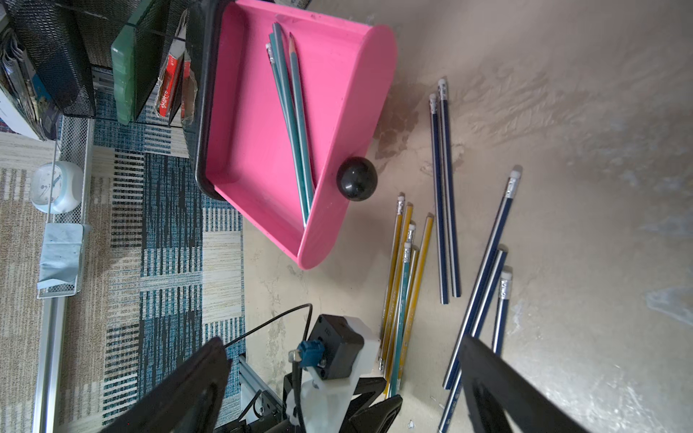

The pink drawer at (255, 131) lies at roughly 11 inches from the camera.
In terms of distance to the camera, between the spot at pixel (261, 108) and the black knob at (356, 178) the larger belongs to the spot at pixel (261, 108).
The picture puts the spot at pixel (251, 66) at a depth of 10 inches.
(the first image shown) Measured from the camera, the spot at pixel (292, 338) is 19 inches away.
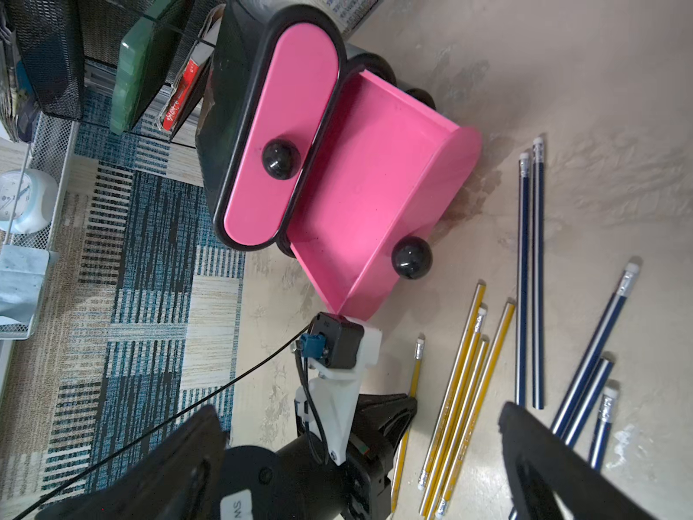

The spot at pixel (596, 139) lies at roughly 8 inches from the camera.
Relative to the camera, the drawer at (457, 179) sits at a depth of 8 inches.
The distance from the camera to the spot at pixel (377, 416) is 9 inches.
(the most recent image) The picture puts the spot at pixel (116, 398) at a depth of 26 inches.
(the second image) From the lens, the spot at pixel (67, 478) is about 23 inches away.
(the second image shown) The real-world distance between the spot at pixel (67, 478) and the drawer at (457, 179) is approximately 34 inches.
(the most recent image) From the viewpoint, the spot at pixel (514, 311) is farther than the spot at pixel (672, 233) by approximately 3 inches.
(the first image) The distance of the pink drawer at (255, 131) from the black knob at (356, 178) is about 6 inches.
